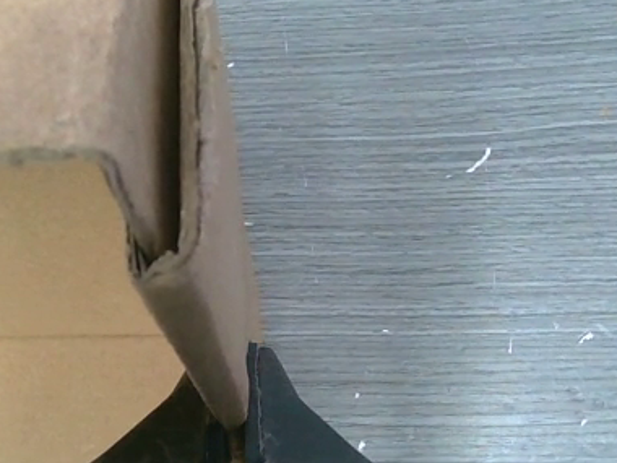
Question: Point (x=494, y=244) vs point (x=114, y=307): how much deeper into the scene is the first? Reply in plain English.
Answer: Relative to point (x=114, y=307), point (x=494, y=244) is further back by 3.1cm.

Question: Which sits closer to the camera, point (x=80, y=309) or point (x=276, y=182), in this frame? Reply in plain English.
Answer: Of point (x=80, y=309) and point (x=276, y=182), nearest the camera position is point (x=80, y=309).

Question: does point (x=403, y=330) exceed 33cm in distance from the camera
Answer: No

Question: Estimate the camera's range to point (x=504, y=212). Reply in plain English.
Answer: The distance between the lens and point (x=504, y=212) is 23.9cm.

